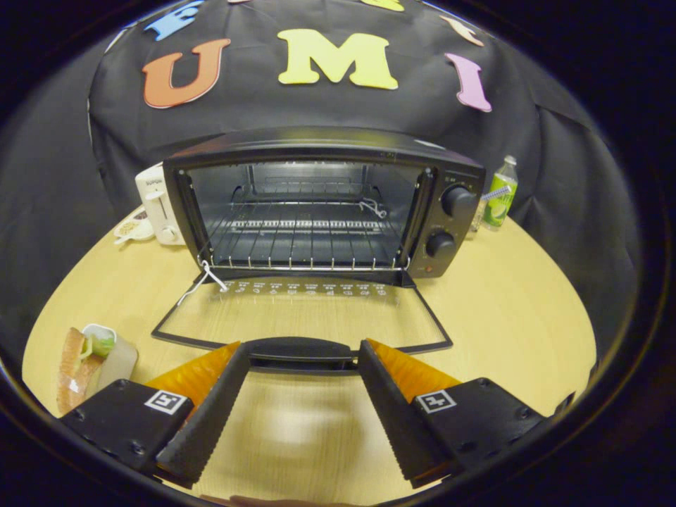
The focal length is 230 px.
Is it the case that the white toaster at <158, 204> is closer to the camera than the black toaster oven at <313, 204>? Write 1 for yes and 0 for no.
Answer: 1
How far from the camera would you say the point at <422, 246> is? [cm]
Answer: 25.5 centimetres
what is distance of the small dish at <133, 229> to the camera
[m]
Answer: 0.358 metres
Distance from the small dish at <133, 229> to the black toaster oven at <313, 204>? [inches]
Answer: 15.9 inches
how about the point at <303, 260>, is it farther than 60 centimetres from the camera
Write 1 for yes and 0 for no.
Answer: 0
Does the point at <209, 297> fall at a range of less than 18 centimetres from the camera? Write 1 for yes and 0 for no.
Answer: 0
